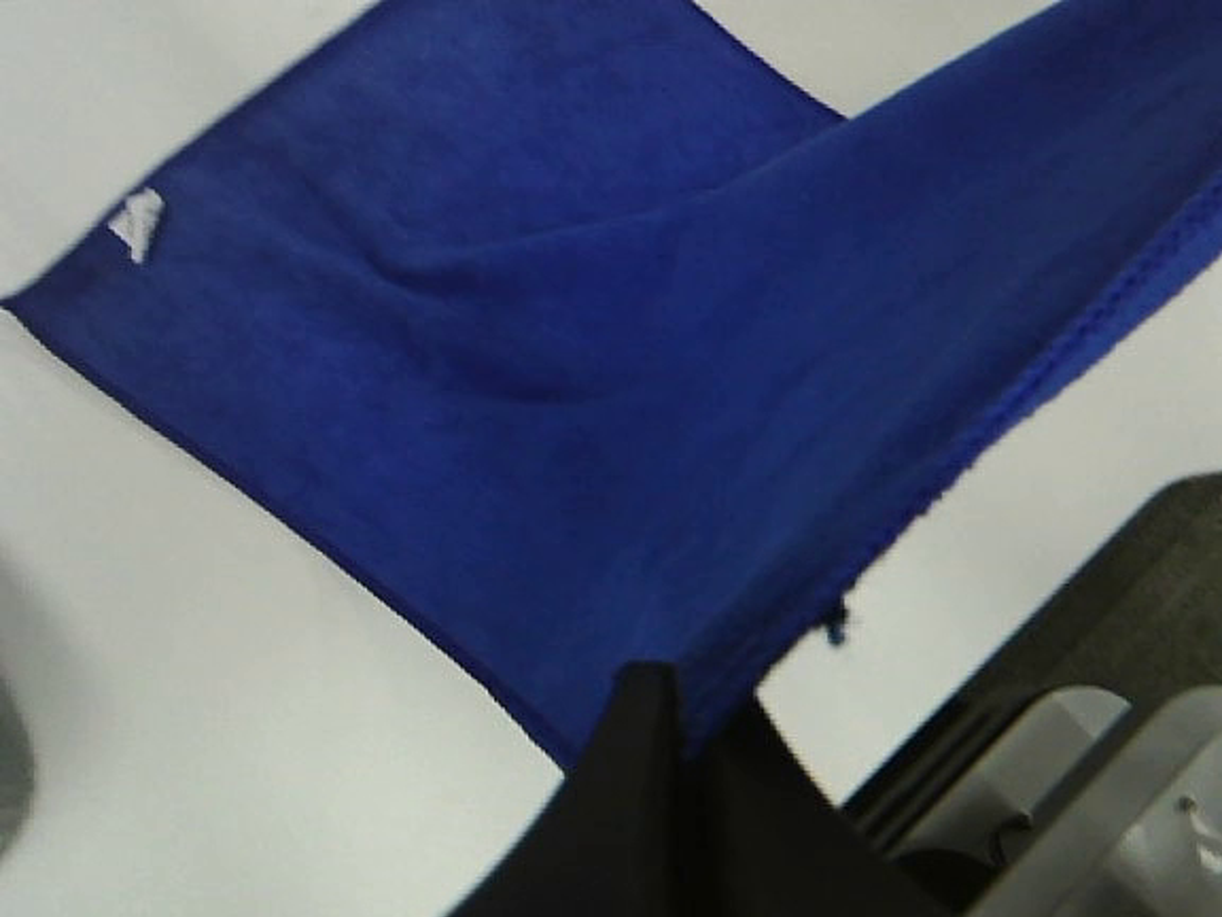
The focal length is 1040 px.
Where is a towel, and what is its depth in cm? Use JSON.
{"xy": [533, 383], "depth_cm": 47.4}
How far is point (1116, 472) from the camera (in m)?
0.496
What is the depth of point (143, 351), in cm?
46.4
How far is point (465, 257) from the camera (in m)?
0.477
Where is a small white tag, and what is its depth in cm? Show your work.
Location: (134, 223)
Endpoints: (124, 243), (161, 199)
Size in the image = √((161 − 124)² + (243 − 199)²) = 57 px
True size ≈ 2.6 cm
Distance from the camera = focal length × true size ÷ size in the image = 1040 × 2.6 ÷ 57 = 47.4 cm
